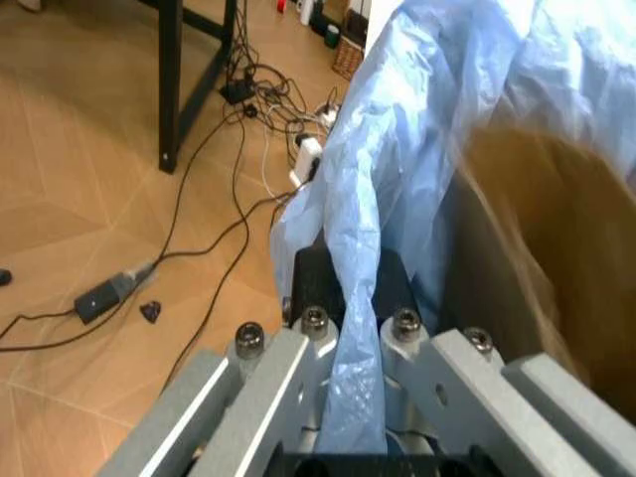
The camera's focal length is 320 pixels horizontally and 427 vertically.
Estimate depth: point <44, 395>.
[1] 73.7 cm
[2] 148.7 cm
[1]
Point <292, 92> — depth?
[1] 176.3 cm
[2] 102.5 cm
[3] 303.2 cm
[1]
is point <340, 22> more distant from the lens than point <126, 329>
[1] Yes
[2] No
[1]
